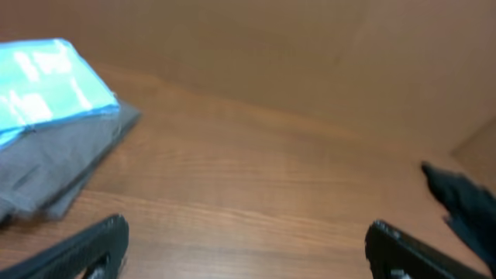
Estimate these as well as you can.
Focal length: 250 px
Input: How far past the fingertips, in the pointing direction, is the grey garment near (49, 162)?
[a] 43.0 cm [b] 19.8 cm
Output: b
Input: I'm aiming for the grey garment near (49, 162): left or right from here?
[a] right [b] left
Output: b
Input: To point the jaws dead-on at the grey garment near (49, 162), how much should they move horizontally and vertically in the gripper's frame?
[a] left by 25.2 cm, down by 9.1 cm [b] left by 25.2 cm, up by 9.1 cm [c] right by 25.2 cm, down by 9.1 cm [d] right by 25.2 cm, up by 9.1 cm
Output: a
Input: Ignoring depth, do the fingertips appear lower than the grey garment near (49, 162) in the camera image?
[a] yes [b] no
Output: a
